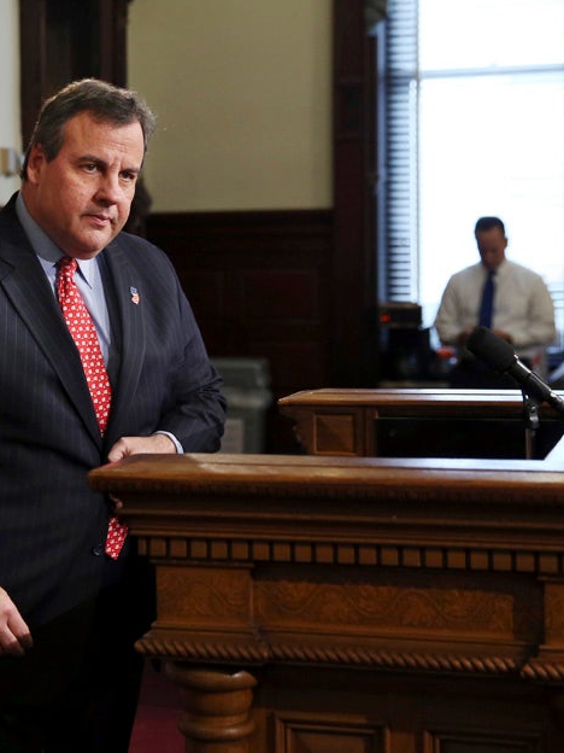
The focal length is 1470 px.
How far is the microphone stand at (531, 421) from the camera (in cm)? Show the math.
Opposite edges: (529, 393), (531, 459)
Real span ≈ 9.7 cm
Apparent span = √((531 − 529)² + (459 − 393)²) = 66 px
Depth = focal length × real span ÷ apparent span = 1470 × 9.7 ÷ 66 = 216.0 cm
